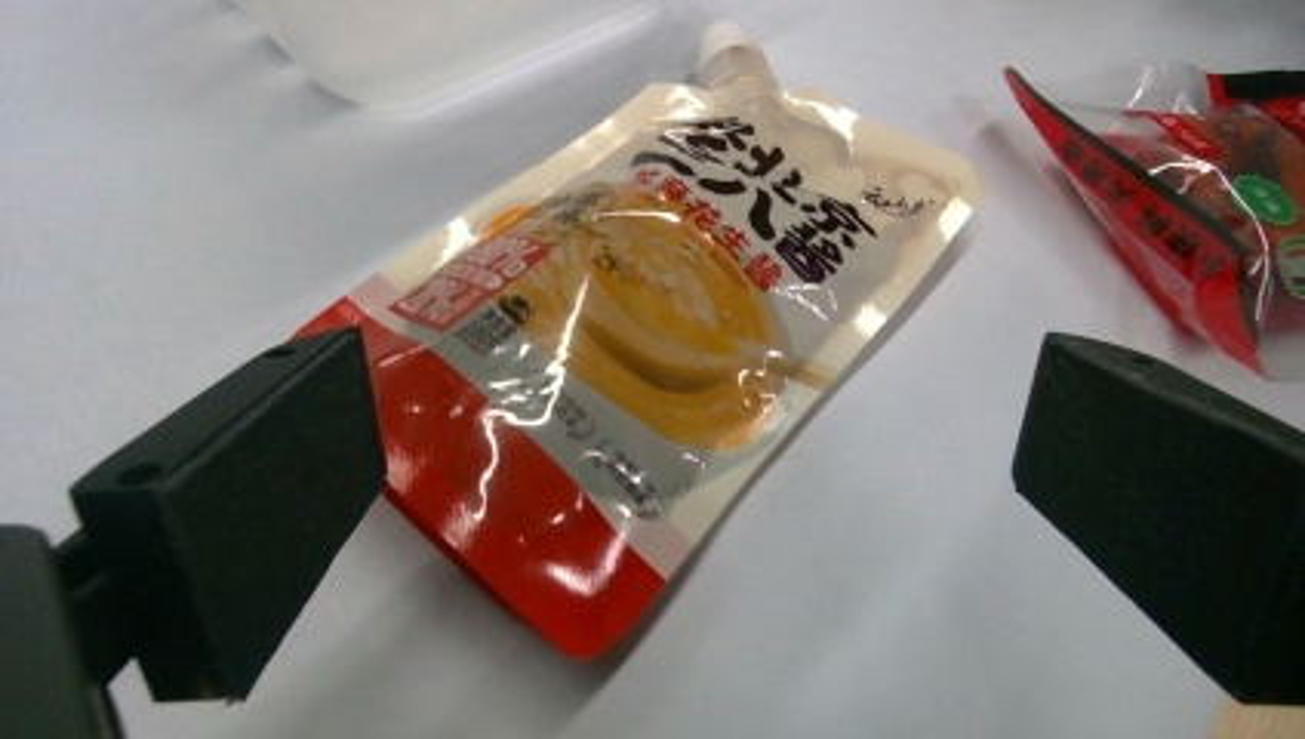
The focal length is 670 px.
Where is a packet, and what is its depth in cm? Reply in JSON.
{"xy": [617, 327], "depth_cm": 13.5}
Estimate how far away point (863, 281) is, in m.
0.163
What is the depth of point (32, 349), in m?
0.136
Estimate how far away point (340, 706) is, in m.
0.110
